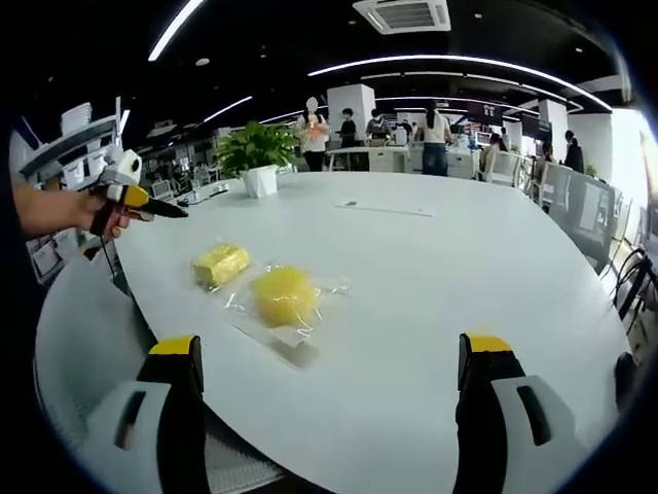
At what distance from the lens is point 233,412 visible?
141mm

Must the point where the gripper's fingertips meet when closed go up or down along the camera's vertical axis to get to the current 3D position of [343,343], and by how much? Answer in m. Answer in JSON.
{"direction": "down", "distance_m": 0.052}

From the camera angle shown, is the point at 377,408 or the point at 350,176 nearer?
the point at 377,408

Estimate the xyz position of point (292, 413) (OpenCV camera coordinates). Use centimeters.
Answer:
(-3.3, 14.8, 14.5)

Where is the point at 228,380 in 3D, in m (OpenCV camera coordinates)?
(-0.106, 0.141, 0.174)

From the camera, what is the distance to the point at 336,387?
0.17m

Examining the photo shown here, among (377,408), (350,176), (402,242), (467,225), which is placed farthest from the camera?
(350,176)

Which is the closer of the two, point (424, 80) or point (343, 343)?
point (343, 343)

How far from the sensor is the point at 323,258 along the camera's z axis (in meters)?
0.39

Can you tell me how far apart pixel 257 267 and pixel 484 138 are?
131.11 inches

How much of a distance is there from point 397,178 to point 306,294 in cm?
89.7

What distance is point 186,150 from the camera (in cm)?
466.6

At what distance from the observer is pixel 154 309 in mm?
271

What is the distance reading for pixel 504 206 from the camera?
1.872 feet

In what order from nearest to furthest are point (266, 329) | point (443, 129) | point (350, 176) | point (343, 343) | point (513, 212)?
point (343, 343)
point (266, 329)
point (513, 212)
point (350, 176)
point (443, 129)

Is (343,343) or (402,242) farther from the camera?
(402,242)

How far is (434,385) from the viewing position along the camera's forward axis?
152mm

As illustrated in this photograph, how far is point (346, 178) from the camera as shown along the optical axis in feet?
3.50

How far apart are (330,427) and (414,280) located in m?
0.23

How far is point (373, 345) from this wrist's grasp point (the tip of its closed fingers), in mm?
104

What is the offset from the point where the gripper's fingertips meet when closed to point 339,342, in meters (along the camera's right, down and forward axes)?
(-0.002, 0.052, 0.092)

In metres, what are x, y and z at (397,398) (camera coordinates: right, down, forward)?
(0.058, 0.136, 0.149)

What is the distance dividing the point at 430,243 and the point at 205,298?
0.42m

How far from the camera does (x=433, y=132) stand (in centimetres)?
220.2

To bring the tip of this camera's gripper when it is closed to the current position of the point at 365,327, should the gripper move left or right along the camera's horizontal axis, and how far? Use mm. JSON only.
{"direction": "right", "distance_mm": 29}

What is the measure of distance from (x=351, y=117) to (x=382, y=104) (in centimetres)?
135.6
